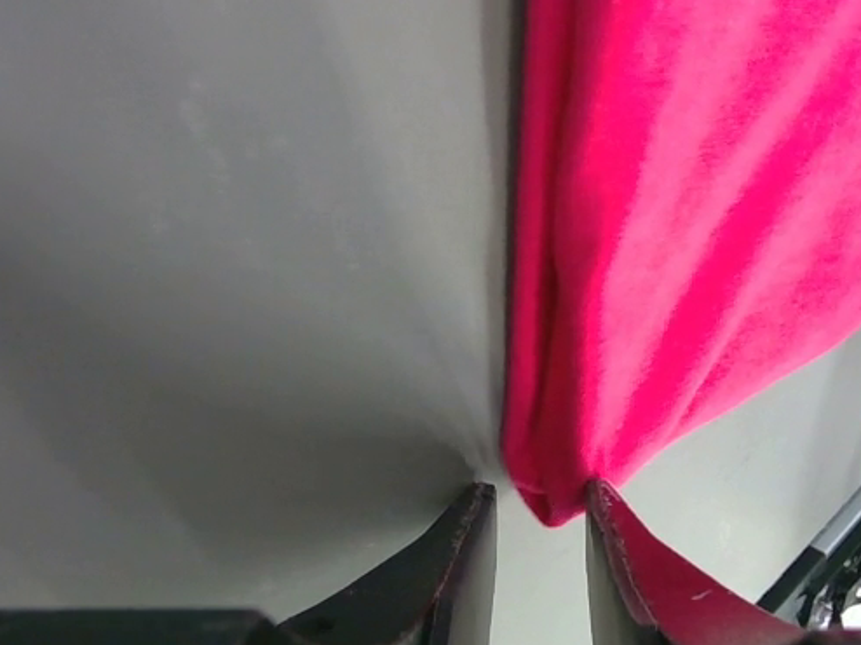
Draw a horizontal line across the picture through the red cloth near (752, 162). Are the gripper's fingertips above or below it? below
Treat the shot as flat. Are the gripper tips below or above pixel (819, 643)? above
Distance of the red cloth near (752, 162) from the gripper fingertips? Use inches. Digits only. 3.4
